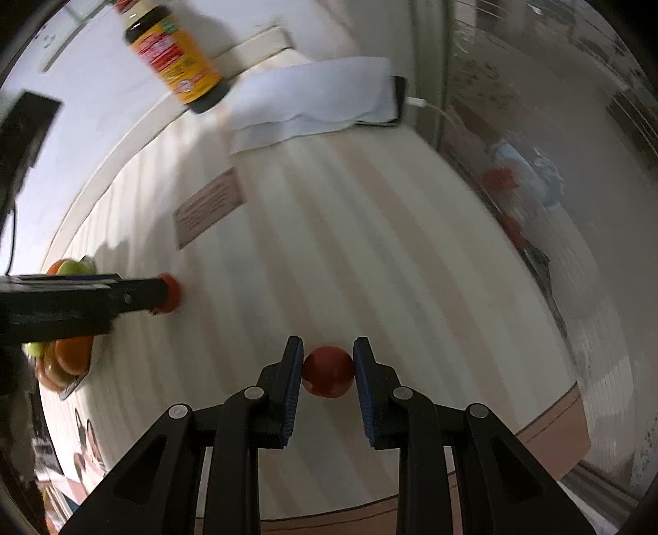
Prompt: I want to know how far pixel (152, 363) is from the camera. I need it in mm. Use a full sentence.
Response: In this image, the depth of pixel (152, 363) is roughly 152 millimetres.

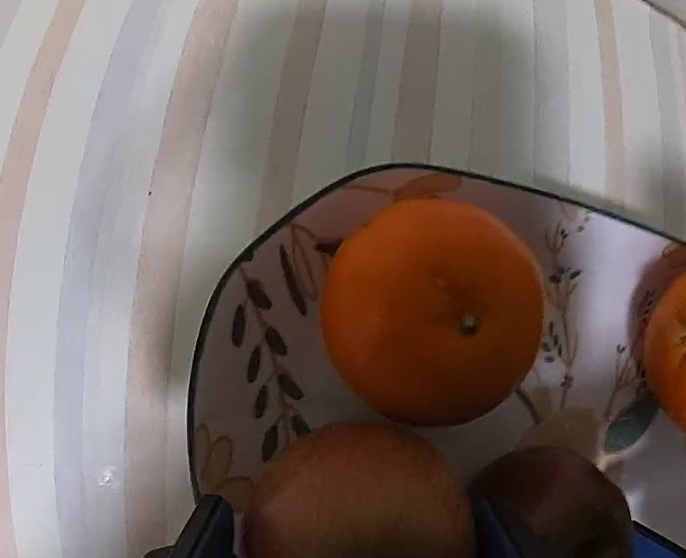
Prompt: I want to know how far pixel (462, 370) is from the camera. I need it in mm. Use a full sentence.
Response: In this image, the depth of pixel (462, 370) is roughly 110 millimetres.

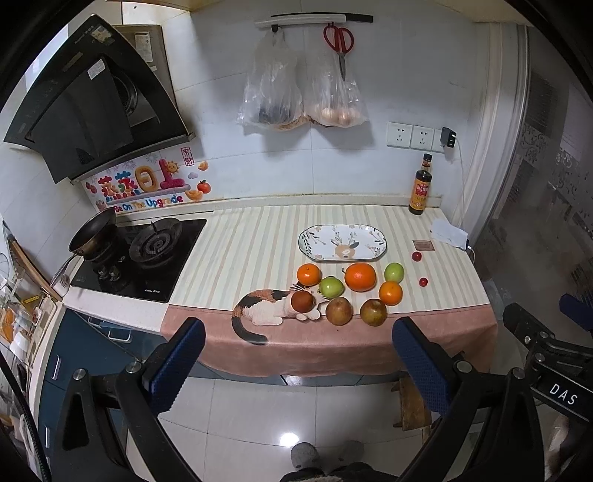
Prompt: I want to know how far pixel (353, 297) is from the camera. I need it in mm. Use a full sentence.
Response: In this image, the depth of pixel (353, 297) is roughly 581 millimetres.

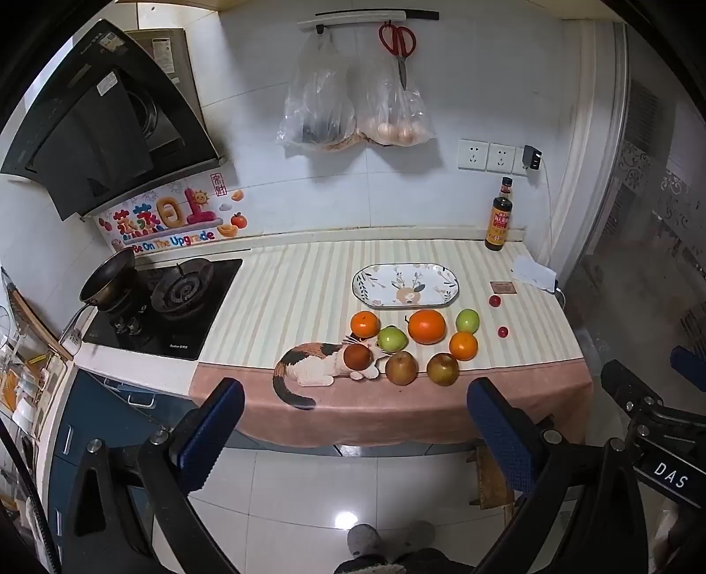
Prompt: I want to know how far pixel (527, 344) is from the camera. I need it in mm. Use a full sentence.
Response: In this image, the depth of pixel (527, 344) is roughly 551 millimetres.

